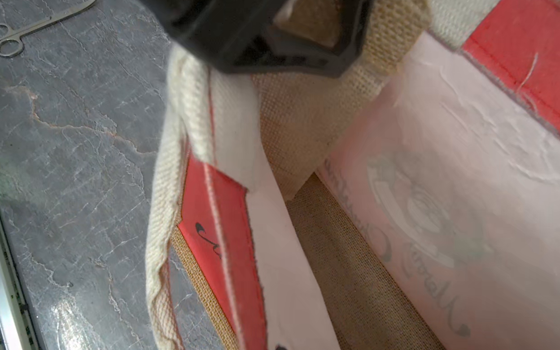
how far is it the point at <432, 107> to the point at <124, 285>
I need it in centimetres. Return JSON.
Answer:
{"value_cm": 27.0}
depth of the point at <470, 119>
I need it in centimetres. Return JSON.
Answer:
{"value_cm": 16.3}
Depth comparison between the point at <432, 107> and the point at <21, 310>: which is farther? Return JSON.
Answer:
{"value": "point at <21, 310>"}
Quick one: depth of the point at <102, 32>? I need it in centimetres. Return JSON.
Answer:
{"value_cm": 38.5}
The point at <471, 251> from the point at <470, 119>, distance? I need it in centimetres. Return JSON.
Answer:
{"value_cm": 8.9}
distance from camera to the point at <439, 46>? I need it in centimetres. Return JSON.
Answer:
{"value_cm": 15.5}
